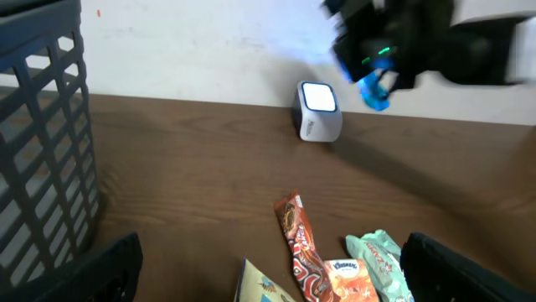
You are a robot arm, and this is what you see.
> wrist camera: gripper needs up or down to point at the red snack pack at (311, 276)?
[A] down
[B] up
A
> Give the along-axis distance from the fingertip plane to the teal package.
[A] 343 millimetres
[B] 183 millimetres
B
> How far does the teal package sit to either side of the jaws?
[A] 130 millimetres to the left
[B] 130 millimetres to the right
B
